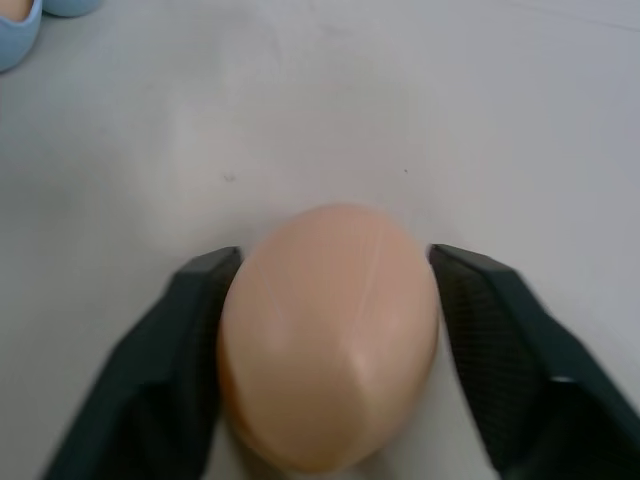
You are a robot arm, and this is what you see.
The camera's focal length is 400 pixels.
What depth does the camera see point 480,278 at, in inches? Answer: About 2.9in
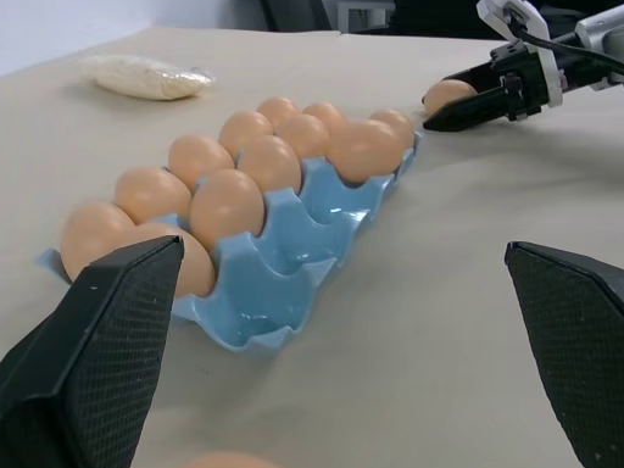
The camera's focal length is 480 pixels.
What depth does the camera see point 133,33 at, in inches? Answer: About 34.1in
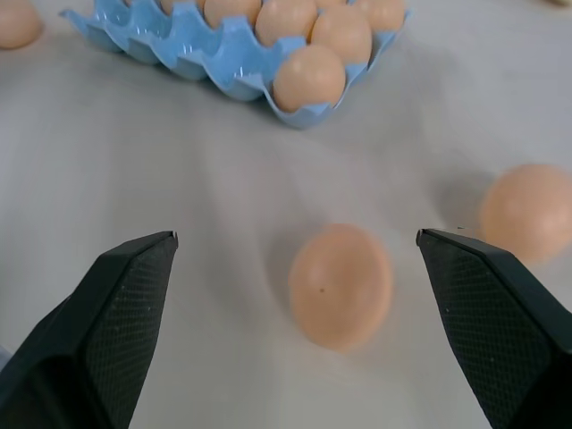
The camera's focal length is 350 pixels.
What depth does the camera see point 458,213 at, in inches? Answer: About 7.3in
